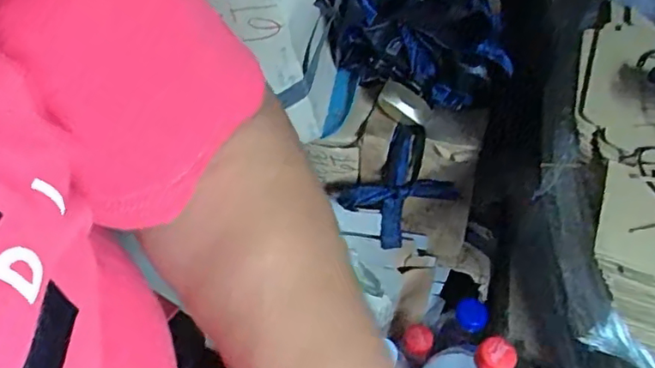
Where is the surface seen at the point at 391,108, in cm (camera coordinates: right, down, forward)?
(6.0, -7.1, 54.0)

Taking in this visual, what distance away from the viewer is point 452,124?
54.6 cm

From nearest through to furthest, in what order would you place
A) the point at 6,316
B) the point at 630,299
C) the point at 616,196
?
1. the point at 6,316
2. the point at 630,299
3. the point at 616,196

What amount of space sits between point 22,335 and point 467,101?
0.493m

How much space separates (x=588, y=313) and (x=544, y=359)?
0.755 feet

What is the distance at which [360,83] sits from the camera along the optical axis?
22.85 inches

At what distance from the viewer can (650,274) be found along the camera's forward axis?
0.343m

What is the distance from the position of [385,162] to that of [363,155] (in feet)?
0.079

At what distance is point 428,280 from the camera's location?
63.3 centimetres

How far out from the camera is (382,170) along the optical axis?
21.94 inches

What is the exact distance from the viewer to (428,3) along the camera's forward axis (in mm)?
493

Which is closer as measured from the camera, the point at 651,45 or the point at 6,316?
the point at 6,316

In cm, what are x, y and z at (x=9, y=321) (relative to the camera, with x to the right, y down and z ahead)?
(-7.3, 3.1, 12.8)

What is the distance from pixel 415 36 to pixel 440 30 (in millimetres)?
26

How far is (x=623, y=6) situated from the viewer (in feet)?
1.684

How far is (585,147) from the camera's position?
1.370 ft

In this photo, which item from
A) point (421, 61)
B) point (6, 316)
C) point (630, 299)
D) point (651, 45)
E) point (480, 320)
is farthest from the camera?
point (480, 320)

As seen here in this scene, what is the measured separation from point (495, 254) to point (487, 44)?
25.2cm

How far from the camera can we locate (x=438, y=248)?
612mm

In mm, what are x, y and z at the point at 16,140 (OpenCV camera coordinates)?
(-80, -11, 143)

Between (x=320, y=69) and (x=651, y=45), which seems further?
(x=320, y=69)

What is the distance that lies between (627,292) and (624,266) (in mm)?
15
